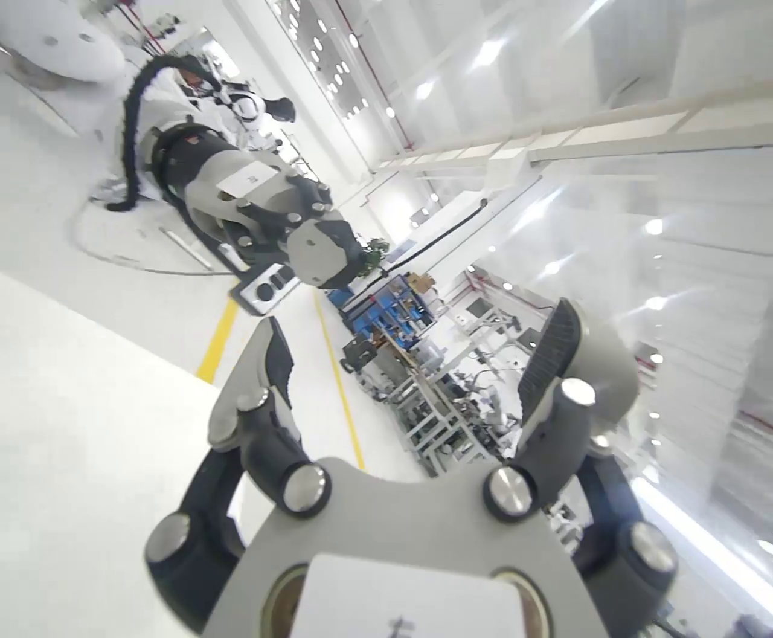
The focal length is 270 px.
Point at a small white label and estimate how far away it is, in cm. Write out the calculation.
Pixel: (247, 179)
Edges: (226, 192), (267, 166)
Size in pixels = √((267 - 226)² + (192 - 166)²) = 49 px
Actual size ≈ 3.7 cm
Depth = focal length · actual size / size in pixels = 270 · 3.7 / 49 = 20.4 cm
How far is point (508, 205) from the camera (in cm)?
653.3
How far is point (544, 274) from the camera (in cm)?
964.4
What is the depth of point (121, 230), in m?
1.833
